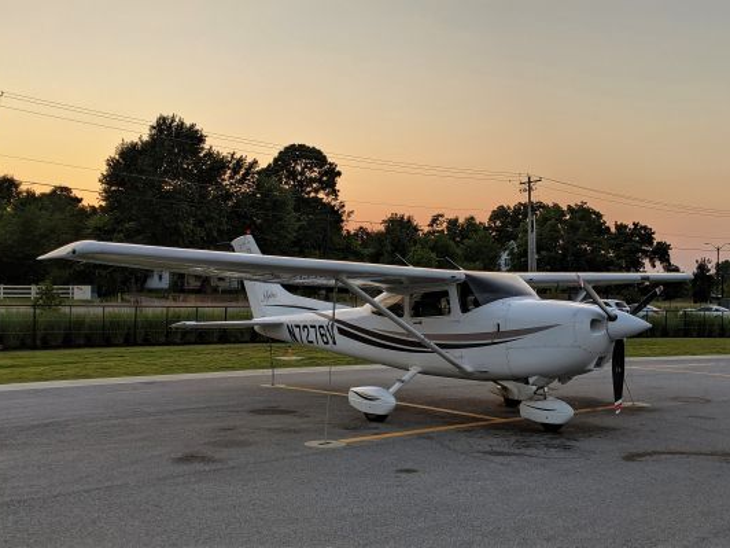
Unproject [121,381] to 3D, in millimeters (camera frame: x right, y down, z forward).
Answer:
(-5350, 2353, 15885)

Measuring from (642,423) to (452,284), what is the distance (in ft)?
11.7

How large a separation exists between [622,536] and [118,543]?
144 inches

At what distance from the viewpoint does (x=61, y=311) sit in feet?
88.4

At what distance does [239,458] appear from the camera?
8.07 meters

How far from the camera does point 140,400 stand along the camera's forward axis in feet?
42.0

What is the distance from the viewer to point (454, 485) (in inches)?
271

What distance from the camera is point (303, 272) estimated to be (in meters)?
10.7

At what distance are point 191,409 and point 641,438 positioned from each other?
22.6ft

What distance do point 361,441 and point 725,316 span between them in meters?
36.6

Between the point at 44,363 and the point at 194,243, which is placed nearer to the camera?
the point at 44,363

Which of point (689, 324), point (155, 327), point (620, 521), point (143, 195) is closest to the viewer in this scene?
point (620, 521)

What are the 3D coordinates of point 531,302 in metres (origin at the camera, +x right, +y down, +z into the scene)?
(2.44, 0.42, 10.45)

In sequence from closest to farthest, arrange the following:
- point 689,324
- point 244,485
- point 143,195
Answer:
point 244,485 → point 689,324 → point 143,195

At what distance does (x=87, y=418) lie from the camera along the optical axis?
1084 centimetres

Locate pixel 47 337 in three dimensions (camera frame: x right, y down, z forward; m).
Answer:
(-10.78, 2.14, 24.60)

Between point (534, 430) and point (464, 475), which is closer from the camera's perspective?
point (464, 475)

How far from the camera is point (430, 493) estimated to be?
656 cm

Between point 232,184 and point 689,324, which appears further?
point 232,184

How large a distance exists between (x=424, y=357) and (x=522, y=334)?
1.92 meters

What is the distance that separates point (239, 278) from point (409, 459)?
5642 mm

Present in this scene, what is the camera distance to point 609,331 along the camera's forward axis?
9.75 m

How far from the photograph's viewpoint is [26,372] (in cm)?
1719
